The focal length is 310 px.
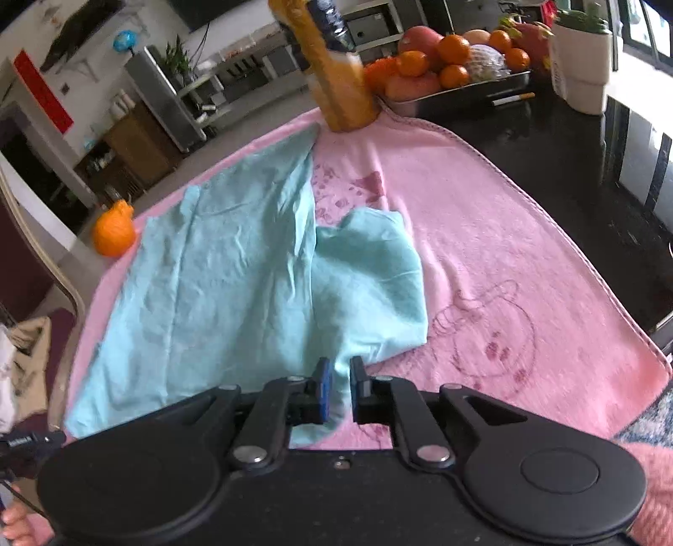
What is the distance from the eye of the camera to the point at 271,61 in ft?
5.258

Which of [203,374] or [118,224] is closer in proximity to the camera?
[203,374]

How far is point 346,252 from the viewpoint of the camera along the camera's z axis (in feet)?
0.873

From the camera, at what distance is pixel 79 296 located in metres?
0.491

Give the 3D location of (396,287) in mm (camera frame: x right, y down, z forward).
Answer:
(38, -3, 225)

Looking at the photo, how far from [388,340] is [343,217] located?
0.456ft

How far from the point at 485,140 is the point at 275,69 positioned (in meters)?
1.957

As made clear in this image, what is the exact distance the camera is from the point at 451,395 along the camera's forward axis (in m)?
0.082

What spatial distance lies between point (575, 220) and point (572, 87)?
254 millimetres

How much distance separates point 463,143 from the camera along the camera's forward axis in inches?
12.27

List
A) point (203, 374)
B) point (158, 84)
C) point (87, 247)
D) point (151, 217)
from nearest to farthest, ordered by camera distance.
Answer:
point (203, 374) < point (151, 217) < point (158, 84) < point (87, 247)

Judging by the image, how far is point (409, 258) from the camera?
231 millimetres

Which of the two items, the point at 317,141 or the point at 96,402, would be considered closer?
the point at 96,402

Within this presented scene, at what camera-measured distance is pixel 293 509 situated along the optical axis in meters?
0.042

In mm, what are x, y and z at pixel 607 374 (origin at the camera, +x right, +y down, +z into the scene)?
(167, 53, 140)

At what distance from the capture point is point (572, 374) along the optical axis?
15.2 centimetres

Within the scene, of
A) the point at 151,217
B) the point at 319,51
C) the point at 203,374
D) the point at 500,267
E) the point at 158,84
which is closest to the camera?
the point at 500,267

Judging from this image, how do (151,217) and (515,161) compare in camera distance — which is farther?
(151,217)

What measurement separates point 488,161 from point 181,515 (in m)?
0.348

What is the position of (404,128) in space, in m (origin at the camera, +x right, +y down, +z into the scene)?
(0.079, -0.213, 0.366)

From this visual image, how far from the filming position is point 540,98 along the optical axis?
0.330 m

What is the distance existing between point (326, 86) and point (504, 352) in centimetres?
39.4

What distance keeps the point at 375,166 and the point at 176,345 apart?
0.297m
